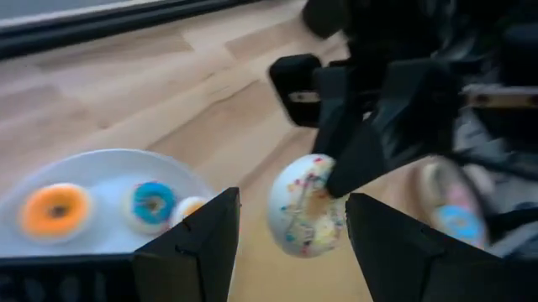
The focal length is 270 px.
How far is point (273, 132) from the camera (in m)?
0.401
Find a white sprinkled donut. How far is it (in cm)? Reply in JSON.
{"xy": [304, 207], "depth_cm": 11.8}
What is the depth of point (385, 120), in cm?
13.6
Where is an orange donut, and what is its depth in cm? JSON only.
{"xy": [55, 210], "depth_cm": 21.3}
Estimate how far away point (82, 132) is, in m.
0.263
